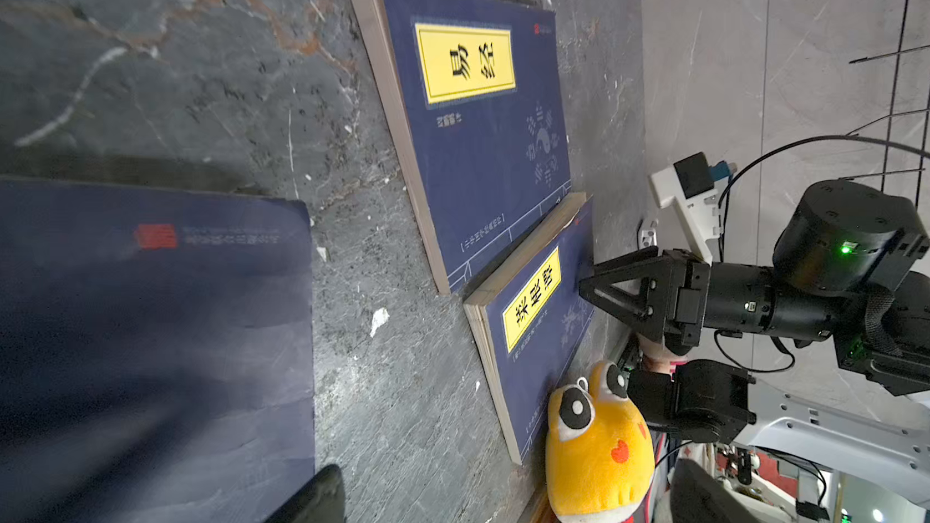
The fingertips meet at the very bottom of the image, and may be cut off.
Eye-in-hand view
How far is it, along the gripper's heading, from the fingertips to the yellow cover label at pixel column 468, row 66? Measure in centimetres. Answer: 16.6 cm
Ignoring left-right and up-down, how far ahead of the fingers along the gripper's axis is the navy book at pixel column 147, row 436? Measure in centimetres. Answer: 0.6 cm
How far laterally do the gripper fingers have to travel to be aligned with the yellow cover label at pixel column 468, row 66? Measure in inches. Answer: left by 0.8 in
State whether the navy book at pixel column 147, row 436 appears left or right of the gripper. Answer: left
